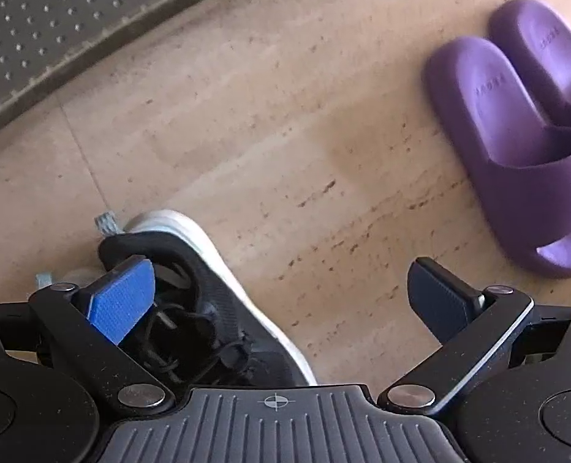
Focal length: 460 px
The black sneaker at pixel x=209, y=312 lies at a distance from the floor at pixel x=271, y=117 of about 19.5 centimeters.
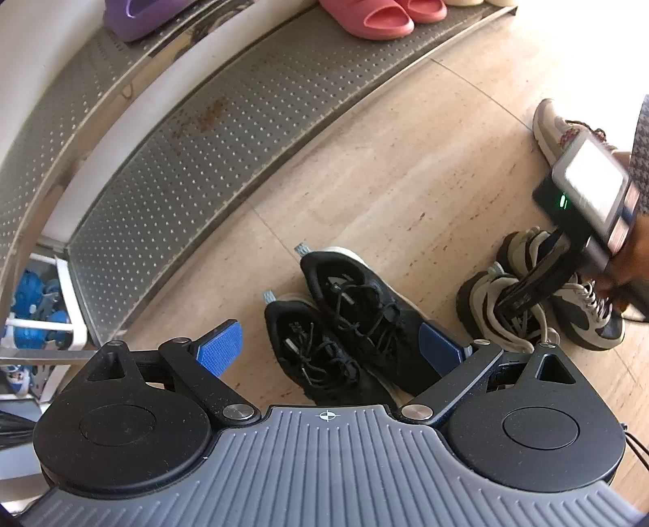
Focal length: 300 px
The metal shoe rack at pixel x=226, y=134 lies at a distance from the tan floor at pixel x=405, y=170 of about 31.4 centimeters.
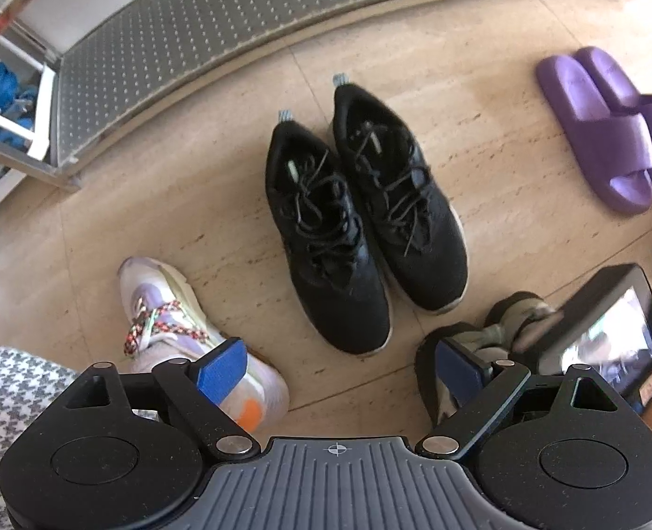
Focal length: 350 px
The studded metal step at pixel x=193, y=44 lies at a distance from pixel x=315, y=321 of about 42.7 centimeters.
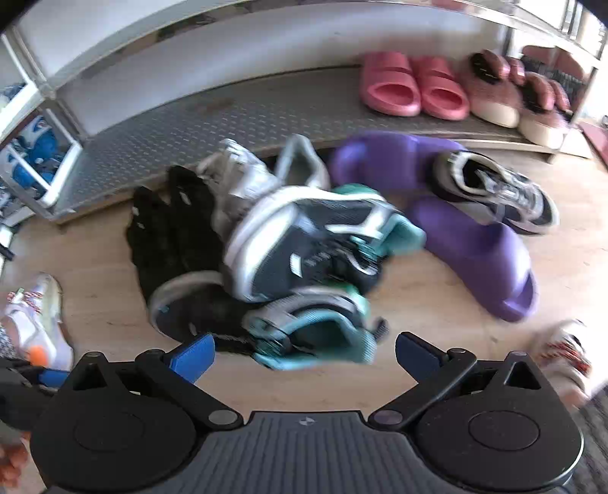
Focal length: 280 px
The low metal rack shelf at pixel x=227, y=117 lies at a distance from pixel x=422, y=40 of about 44.5 centimeters.
